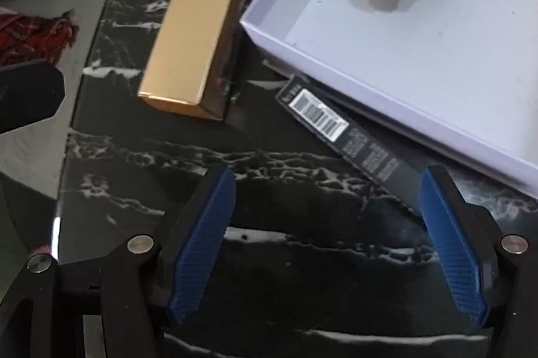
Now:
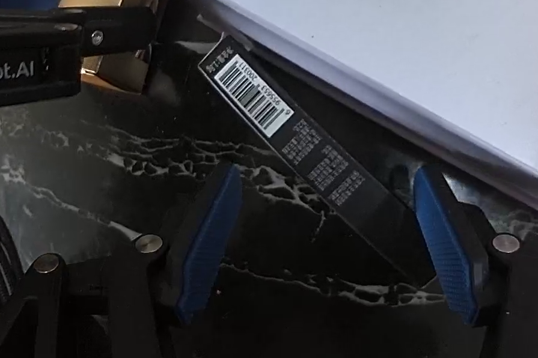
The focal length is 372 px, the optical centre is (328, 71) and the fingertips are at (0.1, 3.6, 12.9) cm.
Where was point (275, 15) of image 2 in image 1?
[324, 59]
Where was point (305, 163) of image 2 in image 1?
[359, 156]
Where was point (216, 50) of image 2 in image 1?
[289, 86]
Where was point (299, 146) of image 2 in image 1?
[354, 145]
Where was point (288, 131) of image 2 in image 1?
[345, 137]
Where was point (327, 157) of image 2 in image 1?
[373, 150]
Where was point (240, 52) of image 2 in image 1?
[305, 86]
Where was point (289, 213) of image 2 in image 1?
[340, 199]
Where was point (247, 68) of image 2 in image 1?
[313, 97]
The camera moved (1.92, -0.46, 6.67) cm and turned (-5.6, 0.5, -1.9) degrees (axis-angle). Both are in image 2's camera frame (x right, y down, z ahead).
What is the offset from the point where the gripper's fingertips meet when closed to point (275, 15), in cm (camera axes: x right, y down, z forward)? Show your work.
Same point in image 1: (324, 59)
Lens distortion: small
Corrected for the turn = (324, 59) rotated by (5.6, -0.5, 1.9) degrees = (322, 22)
Shift in x = 322 - 275 = 47 px
Pixels from centre = 322 - 328 = -6 px
Depth = (focal length * move right - pixels from centre * move ahead) / shift = (372 * 1.92 - (-6) * 6.67) / 47 = (714.24 - (-40.02)) / 47 = 754.26 / 47 = 16.0 cm
Right of the camera = (x - centre x) * depth / focal length = (275 - 328) * 16.0 / 372 = -2.3 cm
Down from the camera = (y - centre y) * depth / focal length = (15 - 71) * 16.0 / 372 = -2.4 cm
Offset = (right, down, depth) - fingertips = (-2.3, -2.4, 16.0) - (0.1, 3.6, 12.9) = (-2.4, -6.0, 3.1) cm
Would closing now pinch that exact spot? no
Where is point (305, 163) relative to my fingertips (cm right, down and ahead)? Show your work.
Same point in image 1: (359, 156)
Lens distortion: small
Corrected for the turn = (359, 156) rotated by (5.6, -0.5, 1.9) degrees = (353, 119)
Shift in x = 353 - 305 = 48 px
Pixels from centre = 353 - 328 = 25 px
Depth = (focal length * move right - pixels from centre * move ahead) / shift = (372 * 1.92 - 25 * 6.67) / 48 = (714.24 - 166.75) / 48 = 547.49 / 48 = 11.4 cm
Right of the camera = (x - centre x) * depth / focal length = (305 - 328) * 11.4 / 372 = -0.7 cm
Down from the camera = (y - centre y) * depth / focal length = (163 - 71) * 11.4 / 372 = 2.8 cm
Offset = (right, down, depth) - fingertips = (-0.7, 2.8, 11.4) - (0.1, 3.6, 12.9) = (-0.8, -0.8, -1.5) cm
Would closing now pinch that exact spot? maybe
